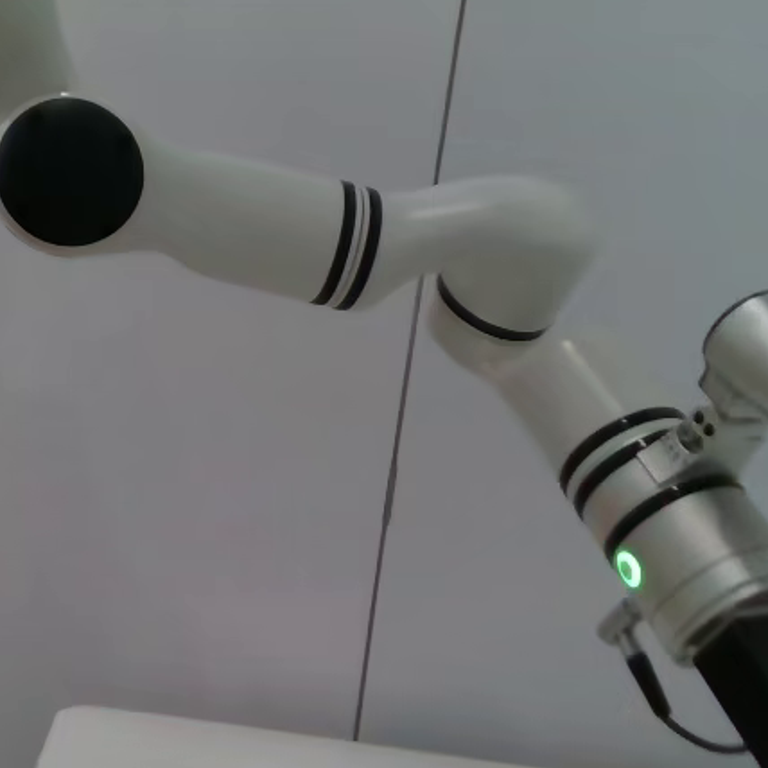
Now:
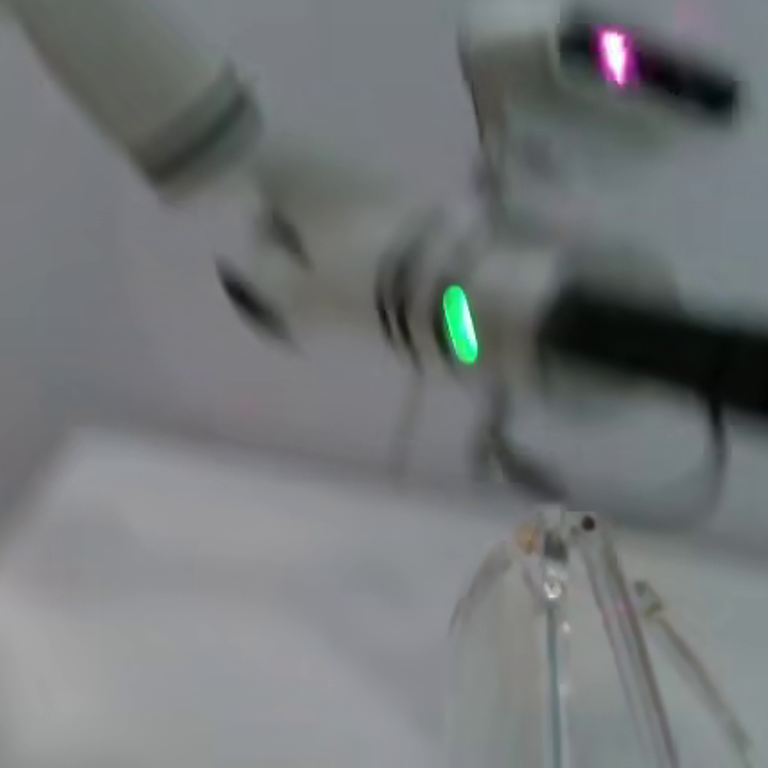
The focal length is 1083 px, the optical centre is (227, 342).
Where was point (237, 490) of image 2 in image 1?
[209, 729]
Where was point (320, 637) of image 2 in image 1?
out of view
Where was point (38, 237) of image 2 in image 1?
[6, 495]
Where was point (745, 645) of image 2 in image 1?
out of view
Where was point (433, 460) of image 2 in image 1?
[387, 684]
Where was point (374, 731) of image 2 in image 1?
out of view
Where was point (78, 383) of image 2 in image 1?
[45, 633]
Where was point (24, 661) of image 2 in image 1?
out of view
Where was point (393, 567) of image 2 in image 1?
out of view
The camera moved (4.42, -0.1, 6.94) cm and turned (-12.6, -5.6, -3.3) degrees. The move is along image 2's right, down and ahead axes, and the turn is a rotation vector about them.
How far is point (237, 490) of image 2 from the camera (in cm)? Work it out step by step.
In image 1: (209, 729)
Lens distortion: small
Without the rotation = (209, 729) rotated by (12.6, 5.6, 3.3) degrees = (299, 478)
Shift in x = 299 - 237 = 62 px
Pixels from centre = 299 - 227 = 72 px
Depth = (focal length * move right - pixels from centre * move ahead) / shift = (1083 * 4.42 - 72 * 6.94) / 62 = (4786.86 - 499.68) / 62 = 4287.18 / 62 = 69.1 cm
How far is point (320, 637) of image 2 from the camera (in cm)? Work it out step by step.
In image 1: out of view, so can't triangulate
Depth by eye: about 52.6 cm
